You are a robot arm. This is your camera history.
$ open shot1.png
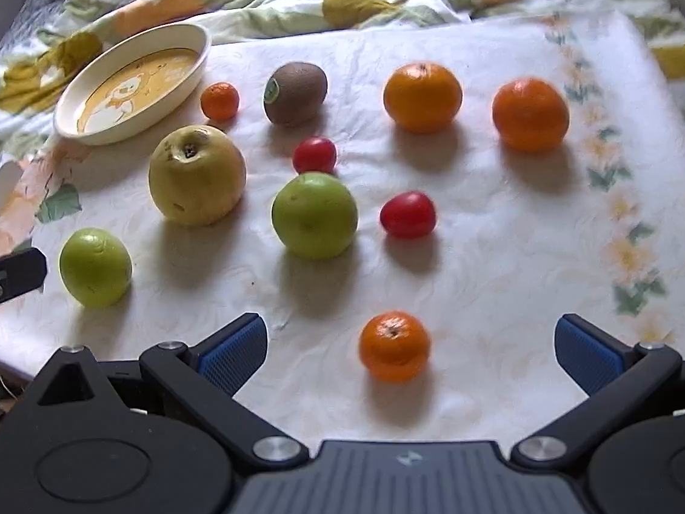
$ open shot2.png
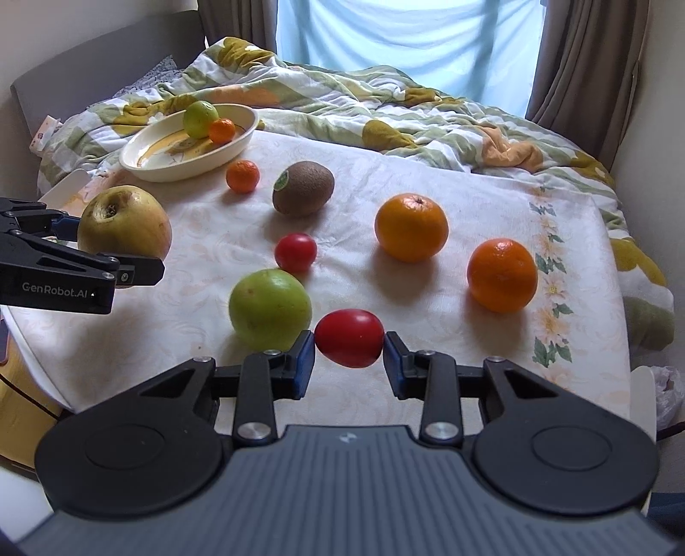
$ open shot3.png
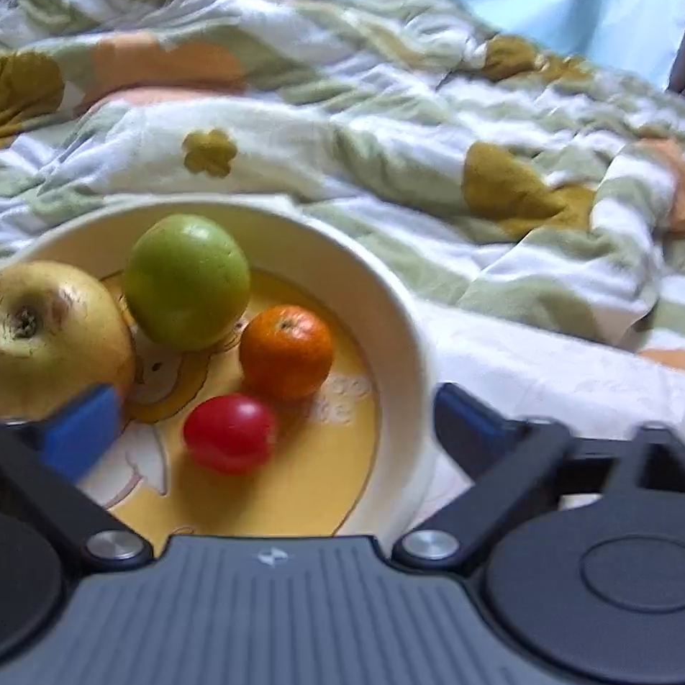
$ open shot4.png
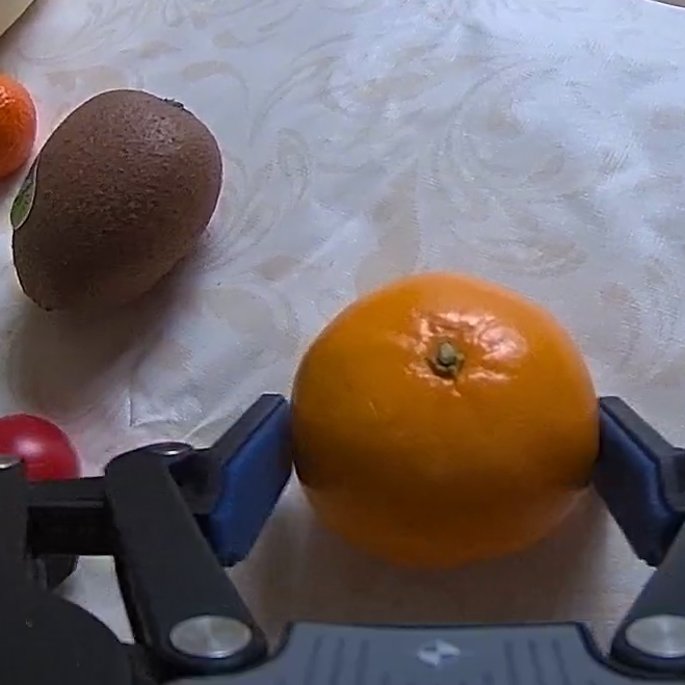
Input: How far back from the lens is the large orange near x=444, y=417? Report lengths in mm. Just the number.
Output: 114
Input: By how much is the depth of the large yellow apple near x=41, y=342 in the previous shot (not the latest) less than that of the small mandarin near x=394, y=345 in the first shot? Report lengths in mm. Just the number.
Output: 47
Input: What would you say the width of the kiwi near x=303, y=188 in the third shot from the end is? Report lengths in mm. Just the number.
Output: 47
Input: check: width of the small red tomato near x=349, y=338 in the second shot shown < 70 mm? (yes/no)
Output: yes
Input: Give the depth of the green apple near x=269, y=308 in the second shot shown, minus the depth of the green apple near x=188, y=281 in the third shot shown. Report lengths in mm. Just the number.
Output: -26
